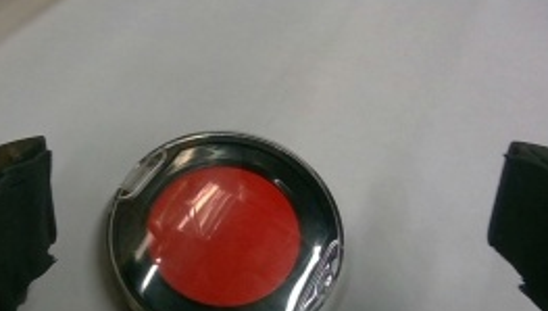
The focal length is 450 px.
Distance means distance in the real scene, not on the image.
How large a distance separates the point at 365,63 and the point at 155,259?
0.11m

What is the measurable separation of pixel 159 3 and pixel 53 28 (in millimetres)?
43

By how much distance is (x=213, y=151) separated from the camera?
0.13 m

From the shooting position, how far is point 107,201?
0.13 meters

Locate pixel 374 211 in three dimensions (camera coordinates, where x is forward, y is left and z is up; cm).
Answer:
(13.8, -2.9, -1.7)

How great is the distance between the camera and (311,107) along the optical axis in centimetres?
15.8

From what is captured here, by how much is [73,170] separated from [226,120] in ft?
0.17

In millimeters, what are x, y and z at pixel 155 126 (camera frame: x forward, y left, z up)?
(143, 39, 9)

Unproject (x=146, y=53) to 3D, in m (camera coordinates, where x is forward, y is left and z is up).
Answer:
(0.162, 0.047, 0.038)

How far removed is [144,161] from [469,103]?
0.390ft

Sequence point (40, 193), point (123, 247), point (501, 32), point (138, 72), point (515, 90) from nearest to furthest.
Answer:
1. point (40, 193)
2. point (123, 247)
3. point (138, 72)
4. point (515, 90)
5. point (501, 32)

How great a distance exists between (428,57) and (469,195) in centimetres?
6.2

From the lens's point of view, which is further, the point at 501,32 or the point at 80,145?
the point at 501,32

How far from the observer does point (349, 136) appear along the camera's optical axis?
0.15 meters

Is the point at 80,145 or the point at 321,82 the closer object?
the point at 80,145

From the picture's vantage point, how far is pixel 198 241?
115 mm

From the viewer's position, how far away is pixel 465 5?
0.21 metres

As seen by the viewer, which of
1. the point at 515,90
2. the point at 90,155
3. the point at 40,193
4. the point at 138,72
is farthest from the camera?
the point at 515,90

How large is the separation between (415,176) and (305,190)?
41 millimetres

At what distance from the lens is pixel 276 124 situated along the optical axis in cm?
15.2

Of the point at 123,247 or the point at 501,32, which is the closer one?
the point at 123,247

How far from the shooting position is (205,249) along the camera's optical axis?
11.4cm

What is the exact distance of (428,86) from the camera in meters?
0.17
